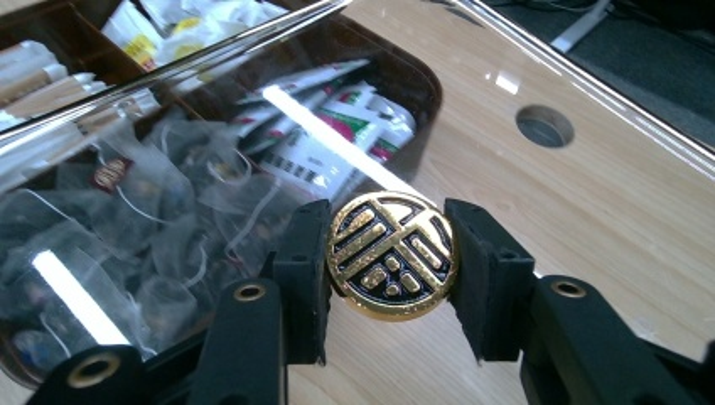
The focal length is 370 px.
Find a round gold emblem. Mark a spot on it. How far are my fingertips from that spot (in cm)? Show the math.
Where the fingertips would meet: at (385, 223), depth ≈ 11.2 cm
Round gold emblem: at (390, 252), depth ≈ 9.1 cm
Forward = object depth - fingertip depth = 9.1 - 11.2 = -2.1 cm
Right of the fingertips ≈ -0.1 cm
Down from the fingertips ≈ 0.6 cm
Distance = sqrt(forward^2 + right^2 + down^2) = sqrt((-2.1)^2 + (-0.1)^2 + 0.6^2) = 2.2 cm
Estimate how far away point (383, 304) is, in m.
0.086
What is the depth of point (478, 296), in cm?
7.9
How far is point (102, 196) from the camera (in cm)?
18.2
